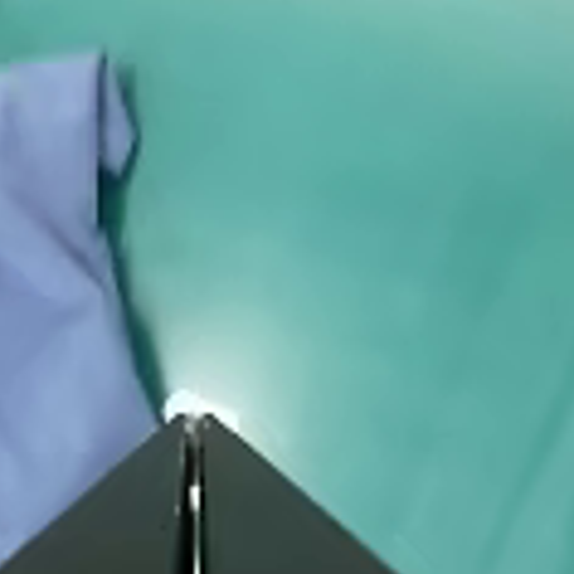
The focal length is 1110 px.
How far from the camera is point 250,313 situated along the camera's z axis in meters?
0.585

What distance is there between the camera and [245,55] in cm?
64.3

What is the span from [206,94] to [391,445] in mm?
227

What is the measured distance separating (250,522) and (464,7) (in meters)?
0.542

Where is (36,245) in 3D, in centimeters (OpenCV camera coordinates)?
(-13.5, -2.2, 59.3)

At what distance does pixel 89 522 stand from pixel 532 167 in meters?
0.496

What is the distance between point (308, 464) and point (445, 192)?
0.519 ft

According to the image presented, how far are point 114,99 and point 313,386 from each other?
7.82 inches

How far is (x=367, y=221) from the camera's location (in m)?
0.596

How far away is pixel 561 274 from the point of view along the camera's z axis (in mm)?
568

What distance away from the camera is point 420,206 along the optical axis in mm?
594

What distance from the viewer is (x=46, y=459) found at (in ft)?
1.800

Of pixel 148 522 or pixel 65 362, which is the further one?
pixel 65 362

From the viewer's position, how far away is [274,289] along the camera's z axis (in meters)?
0.587

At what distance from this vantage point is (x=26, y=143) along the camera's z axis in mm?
619

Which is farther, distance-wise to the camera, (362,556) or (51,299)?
(51,299)

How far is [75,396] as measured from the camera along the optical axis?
556 millimetres

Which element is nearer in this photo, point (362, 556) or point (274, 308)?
point (362, 556)

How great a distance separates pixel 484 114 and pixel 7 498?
318 millimetres

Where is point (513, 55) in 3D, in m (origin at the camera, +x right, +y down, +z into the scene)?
(0.119, -0.123, 0.615)

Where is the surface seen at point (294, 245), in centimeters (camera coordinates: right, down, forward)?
(0.4, -2.2, 59.4)
